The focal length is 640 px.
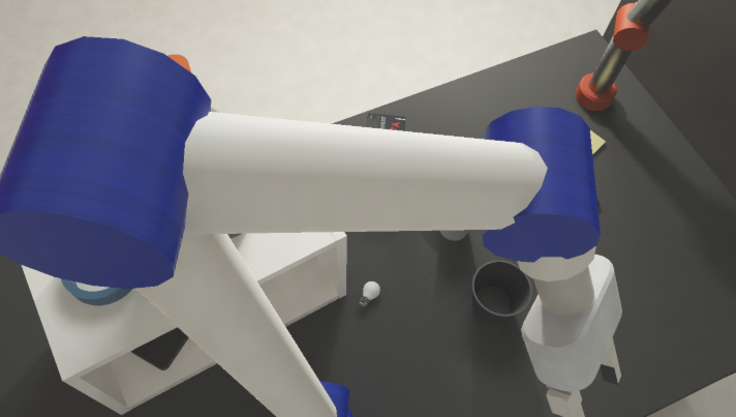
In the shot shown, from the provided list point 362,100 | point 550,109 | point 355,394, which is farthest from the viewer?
point 362,100

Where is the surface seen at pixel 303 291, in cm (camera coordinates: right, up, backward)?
(-10.5, -13.4, -103.3)

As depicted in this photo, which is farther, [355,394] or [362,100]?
[362,100]

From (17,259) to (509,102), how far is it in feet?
3.528

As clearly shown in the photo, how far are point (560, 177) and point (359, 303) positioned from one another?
0.636m

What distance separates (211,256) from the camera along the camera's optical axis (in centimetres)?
35.0

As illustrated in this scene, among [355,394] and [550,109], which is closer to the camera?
[550,109]

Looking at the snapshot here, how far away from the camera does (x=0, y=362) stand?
978 millimetres

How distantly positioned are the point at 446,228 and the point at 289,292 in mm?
658

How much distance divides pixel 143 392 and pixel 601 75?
37.32 inches

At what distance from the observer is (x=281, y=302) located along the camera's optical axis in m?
1.023

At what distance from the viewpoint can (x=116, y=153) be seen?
0.255 meters

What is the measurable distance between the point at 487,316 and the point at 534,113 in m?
0.588

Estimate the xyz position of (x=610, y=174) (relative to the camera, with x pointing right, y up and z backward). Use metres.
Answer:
(0.439, 0.062, -1.173)

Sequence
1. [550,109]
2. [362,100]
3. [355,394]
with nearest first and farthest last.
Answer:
1. [550,109]
2. [355,394]
3. [362,100]

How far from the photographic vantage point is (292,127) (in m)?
0.329

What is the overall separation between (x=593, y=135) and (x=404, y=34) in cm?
110.3

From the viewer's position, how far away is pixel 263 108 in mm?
2009

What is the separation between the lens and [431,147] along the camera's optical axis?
1.252 ft

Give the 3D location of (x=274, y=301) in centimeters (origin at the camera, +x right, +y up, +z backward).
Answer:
(-15.1, -15.0, -102.4)

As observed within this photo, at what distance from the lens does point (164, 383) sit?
95.7 cm

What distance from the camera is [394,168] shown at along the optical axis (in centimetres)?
35.6
